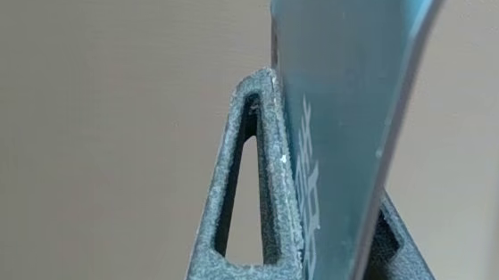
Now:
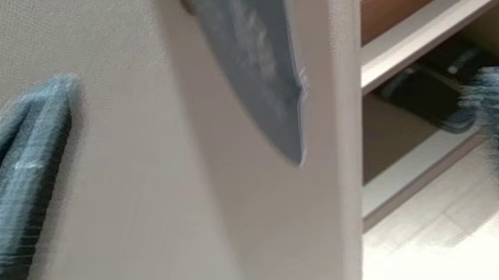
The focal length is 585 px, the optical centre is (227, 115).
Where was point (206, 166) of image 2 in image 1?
out of view
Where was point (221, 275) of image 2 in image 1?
[470, 255]
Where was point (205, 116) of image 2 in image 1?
out of view
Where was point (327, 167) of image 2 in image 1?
out of view
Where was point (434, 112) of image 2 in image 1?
out of view
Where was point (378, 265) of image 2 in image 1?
out of view
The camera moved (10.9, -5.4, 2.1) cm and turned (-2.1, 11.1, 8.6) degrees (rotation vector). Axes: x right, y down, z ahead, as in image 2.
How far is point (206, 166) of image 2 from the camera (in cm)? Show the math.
Match in image 1: out of view, so can't triangulate
Estimated depth ≈ 34.1 cm
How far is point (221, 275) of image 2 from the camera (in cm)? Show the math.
Match in image 1: (470, 255)
Lens distortion: small
Corrected for the turn = (470, 255) rotated by (2.1, -11.1, -8.6) degrees = (360, 198)
Shift in x = 360 - 221 = 139 px
Pixels from centre = 360 - 227 = 133 px
Depth = (focal length * move right - pixels from centre * move ahead) / shift = (585 * 10.9 - 133 * 2.1) / 139 = (6376.5 - 279.3) / 139 = 6097.2 / 139 = 43.9 cm
